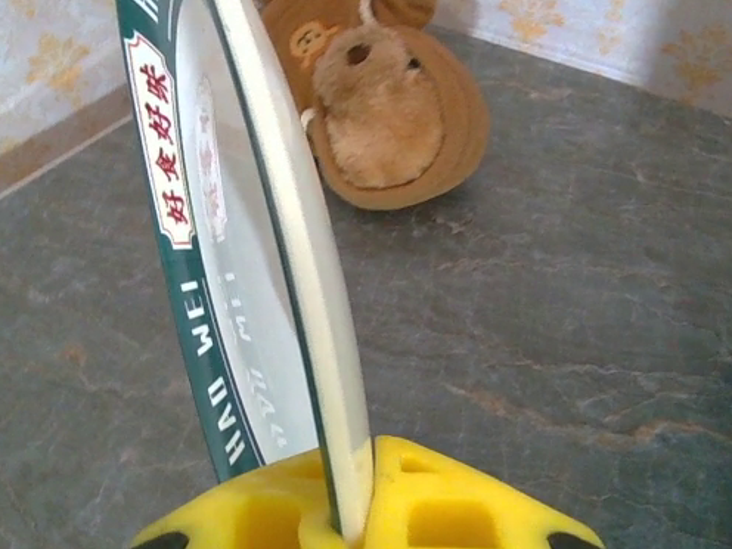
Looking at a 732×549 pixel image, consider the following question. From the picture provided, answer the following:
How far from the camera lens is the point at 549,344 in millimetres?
317

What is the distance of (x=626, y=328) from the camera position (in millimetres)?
319

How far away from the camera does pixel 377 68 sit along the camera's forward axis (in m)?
0.336

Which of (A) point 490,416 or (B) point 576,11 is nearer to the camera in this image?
(A) point 490,416

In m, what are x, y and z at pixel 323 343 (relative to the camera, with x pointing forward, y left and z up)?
(0.065, 0.005, -0.008)

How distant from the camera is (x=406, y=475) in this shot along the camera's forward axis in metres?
0.078

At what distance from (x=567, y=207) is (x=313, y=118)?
17.7 cm

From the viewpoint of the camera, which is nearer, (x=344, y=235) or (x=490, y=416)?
(x=490, y=416)

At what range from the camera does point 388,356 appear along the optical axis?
1.048 ft

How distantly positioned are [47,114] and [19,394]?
0.294 meters

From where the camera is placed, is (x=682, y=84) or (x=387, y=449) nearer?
(x=387, y=449)

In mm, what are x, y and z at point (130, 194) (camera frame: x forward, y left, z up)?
(423, 174, 60)

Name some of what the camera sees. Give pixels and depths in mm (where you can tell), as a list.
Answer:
- green-lettered white plate [250,183]
- brown plush toy [375,109]: 337 mm

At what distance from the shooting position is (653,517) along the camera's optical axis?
0.257 m

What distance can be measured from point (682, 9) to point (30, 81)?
52.2cm

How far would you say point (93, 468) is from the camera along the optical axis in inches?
11.48

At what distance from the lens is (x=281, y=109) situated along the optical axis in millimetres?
67

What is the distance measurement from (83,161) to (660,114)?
1.484ft
